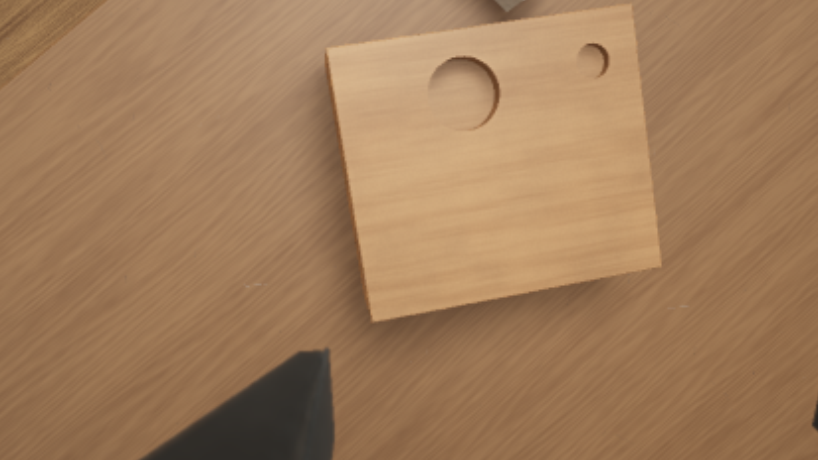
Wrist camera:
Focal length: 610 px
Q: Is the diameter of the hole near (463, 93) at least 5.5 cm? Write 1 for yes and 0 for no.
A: 0
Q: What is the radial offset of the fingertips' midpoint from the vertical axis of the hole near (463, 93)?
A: 6.3 cm
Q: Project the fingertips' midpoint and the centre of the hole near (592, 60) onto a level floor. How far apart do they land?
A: 10.8 cm
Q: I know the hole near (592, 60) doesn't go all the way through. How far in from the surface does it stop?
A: 0.5 cm
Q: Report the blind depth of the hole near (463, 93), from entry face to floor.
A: 0.8 cm
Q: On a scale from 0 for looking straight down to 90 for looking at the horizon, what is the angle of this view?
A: 11°
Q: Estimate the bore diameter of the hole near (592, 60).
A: 1.5 cm
